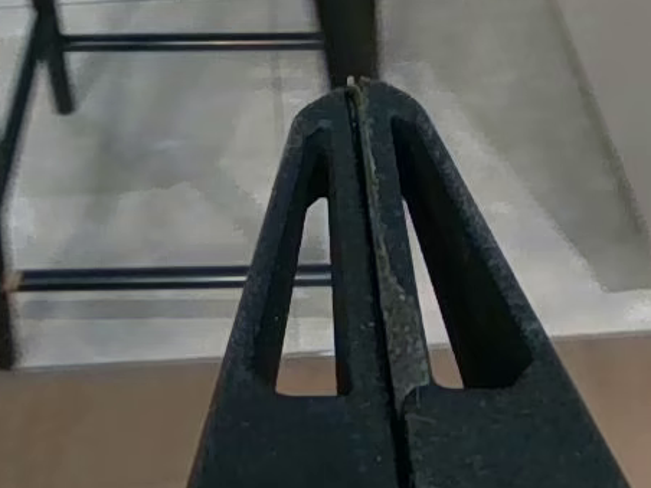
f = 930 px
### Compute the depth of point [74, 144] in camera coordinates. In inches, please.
Around 46.0 in.

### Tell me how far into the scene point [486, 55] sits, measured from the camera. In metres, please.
1.268 m, roughly.

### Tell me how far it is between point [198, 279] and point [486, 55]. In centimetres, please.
I get 59.1 cm.

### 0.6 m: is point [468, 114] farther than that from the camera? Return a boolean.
True

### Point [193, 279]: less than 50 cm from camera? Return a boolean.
False

